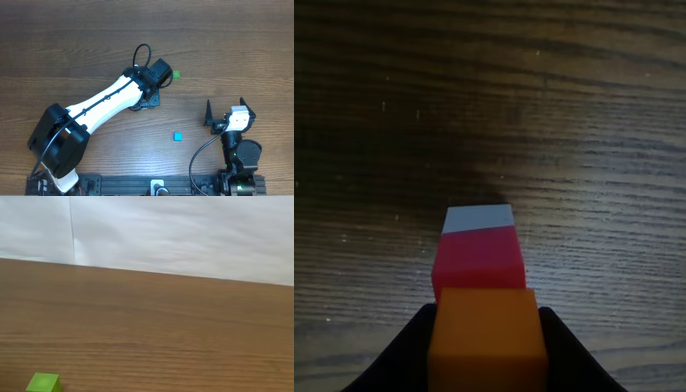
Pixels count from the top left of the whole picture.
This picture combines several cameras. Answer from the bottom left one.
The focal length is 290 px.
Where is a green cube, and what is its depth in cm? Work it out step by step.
Pixel: (44, 390)
Edges: (27, 390), (62, 390)
Size in the image = 62 - 27 = 35 px
Actual size ~ 3.5 cm
Depth = focal length * actual size / size in the image = 290 * 3.5 / 35 = 29.0 cm
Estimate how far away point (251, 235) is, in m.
0.582
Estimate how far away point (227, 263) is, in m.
0.620
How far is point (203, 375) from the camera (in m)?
0.370
